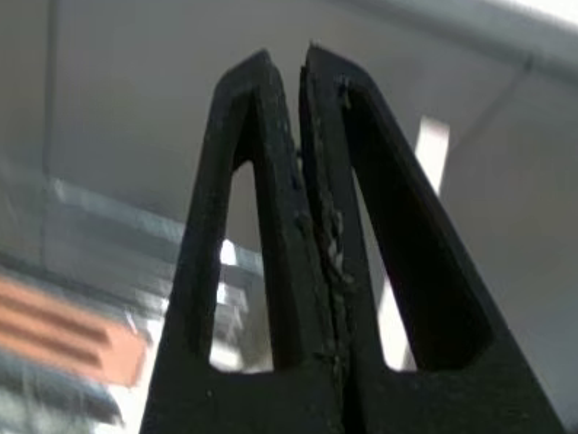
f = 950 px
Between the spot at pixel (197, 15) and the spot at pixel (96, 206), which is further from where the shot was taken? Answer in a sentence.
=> I think the spot at pixel (96, 206).
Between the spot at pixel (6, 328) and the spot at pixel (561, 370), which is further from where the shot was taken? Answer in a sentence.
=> I think the spot at pixel (561, 370).
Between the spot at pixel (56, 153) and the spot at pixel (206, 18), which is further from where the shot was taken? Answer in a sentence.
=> I think the spot at pixel (56, 153).
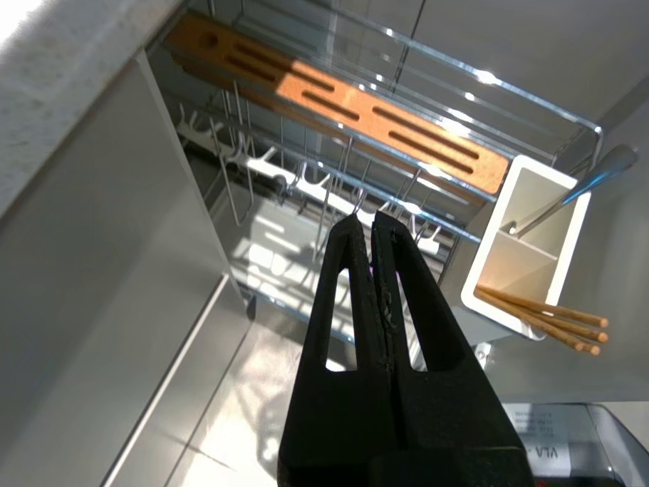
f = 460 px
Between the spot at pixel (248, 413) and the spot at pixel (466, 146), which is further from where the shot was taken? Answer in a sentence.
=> I think the spot at pixel (248, 413).
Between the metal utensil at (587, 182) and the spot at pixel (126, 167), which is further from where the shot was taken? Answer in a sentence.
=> I think the metal utensil at (587, 182).
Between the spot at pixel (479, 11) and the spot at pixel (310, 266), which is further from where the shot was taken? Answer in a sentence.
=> I think the spot at pixel (310, 266).
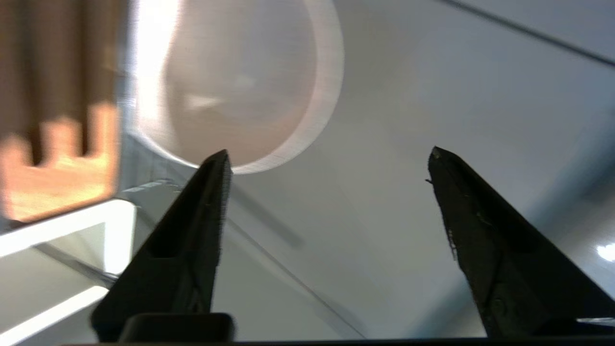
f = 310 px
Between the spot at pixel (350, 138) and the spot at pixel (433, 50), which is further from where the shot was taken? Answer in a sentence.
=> I think the spot at pixel (350, 138).
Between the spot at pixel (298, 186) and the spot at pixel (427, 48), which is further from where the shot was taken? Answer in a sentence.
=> I think the spot at pixel (298, 186).
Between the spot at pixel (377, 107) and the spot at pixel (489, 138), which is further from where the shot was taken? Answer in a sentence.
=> I think the spot at pixel (377, 107).
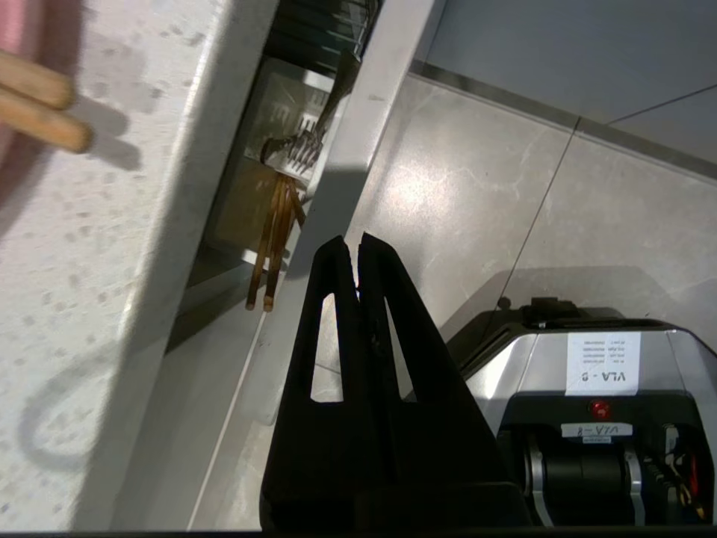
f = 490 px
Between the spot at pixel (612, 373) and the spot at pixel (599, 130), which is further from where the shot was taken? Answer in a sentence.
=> I think the spot at pixel (599, 130).
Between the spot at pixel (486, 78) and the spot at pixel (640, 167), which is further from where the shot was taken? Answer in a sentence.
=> I think the spot at pixel (640, 167).
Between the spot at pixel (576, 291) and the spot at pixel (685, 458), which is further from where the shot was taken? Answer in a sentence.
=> I think the spot at pixel (576, 291).
